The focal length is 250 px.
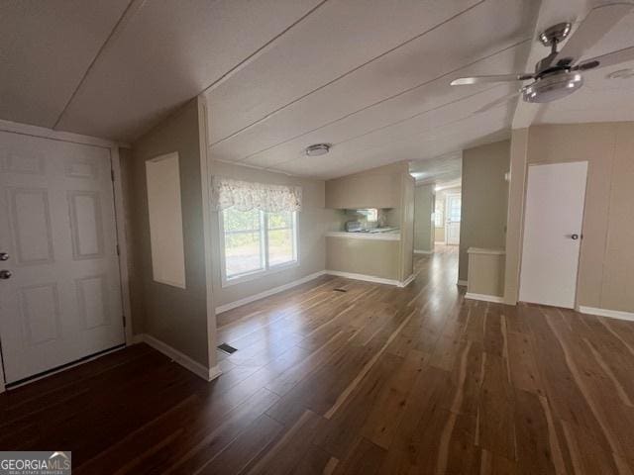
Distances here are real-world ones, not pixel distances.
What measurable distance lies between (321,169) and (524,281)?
3.50 metres

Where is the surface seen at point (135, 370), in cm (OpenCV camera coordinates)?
(-157, 115, 212)

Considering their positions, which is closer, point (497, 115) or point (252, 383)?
point (252, 383)

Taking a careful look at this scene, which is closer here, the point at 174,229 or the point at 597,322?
the point at 174,229

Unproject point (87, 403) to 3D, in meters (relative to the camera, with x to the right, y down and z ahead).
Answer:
(-1.64, 1.19, 1.76)

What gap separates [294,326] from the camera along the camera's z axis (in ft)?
9.57

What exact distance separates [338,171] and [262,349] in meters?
3.31

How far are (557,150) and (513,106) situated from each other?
3.75 feet

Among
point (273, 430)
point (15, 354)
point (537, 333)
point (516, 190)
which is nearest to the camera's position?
point (273, 430)

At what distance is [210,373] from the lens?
197 cm

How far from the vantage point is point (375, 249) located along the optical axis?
4754 millimetres

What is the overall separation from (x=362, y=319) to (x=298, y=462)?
192 cm

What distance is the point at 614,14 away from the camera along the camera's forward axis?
1068 mm

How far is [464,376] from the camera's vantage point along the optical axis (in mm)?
1969

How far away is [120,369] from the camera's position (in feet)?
7.04

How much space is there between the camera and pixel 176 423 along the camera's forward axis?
1560 millimetres

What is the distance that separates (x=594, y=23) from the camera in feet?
3.70

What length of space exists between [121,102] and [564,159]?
4828 mm

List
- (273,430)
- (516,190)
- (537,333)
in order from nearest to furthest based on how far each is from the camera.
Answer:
(273,430) < (537,333) < (516,190)

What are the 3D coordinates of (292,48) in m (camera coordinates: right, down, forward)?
(-0.14, -1.11, 1.44)

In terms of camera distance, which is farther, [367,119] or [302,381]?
[367,119]

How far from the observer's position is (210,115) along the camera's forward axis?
6.91ft

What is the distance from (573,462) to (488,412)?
0.39 metres
